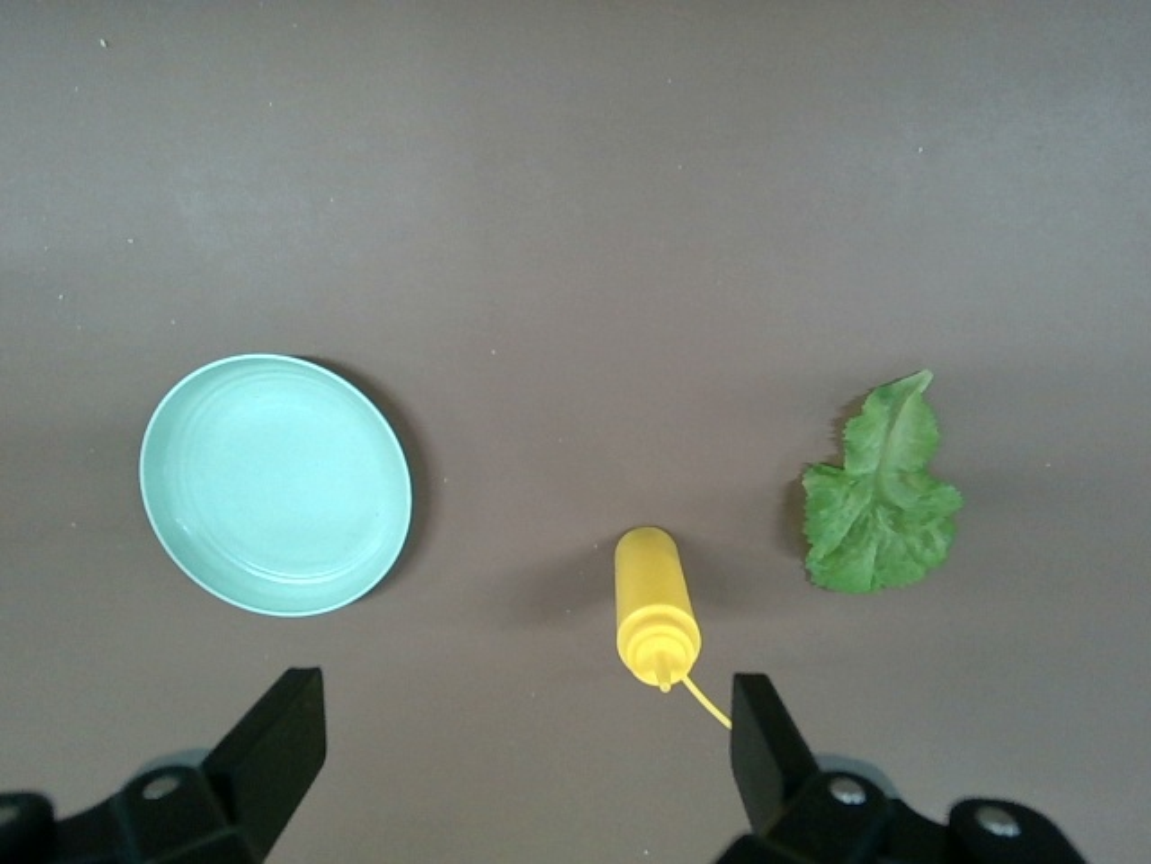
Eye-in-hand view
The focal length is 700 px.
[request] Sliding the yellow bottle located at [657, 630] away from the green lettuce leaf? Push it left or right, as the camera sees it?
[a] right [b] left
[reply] b
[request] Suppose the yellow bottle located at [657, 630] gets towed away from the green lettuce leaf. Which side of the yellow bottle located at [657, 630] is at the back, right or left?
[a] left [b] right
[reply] b
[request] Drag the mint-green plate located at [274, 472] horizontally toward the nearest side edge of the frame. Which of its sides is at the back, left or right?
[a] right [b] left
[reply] a
